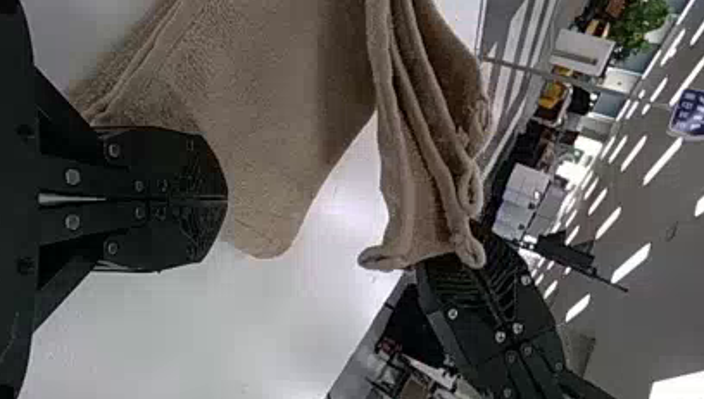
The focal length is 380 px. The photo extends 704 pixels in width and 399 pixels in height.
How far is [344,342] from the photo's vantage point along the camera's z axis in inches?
23.42

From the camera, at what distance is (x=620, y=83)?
28.574ft

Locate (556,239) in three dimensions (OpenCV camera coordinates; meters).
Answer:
(2.645, 0.513, 4.806)

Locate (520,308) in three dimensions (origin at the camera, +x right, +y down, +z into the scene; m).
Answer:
(0.086, 0.055, 0.189)

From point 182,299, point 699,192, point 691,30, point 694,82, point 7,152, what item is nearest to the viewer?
point 7,152

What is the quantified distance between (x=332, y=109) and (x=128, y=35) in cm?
11.4

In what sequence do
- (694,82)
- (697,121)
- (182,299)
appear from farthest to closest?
(694,82), (697,121), (182,299)

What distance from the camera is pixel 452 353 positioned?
7.52 inches

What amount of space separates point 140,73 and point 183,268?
0.12 m

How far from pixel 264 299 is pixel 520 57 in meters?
5.68

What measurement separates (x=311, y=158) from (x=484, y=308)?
136 millimetres

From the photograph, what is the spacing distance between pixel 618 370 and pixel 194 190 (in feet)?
19.90

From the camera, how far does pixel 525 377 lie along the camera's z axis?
0.18 metres

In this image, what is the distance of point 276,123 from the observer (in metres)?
0.21

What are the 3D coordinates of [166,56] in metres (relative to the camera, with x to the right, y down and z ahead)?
(-0.078, -0.060, 0.155)

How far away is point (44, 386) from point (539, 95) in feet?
31.58

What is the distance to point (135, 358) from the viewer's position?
0.23 metres

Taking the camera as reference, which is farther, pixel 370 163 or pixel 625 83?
pixel 625 83

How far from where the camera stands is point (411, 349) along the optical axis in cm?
463.4

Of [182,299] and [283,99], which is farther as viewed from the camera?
[182,299]

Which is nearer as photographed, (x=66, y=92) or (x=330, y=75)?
(x=66, y=92)

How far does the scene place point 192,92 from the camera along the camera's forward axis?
0.552 feet

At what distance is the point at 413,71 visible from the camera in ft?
0.53
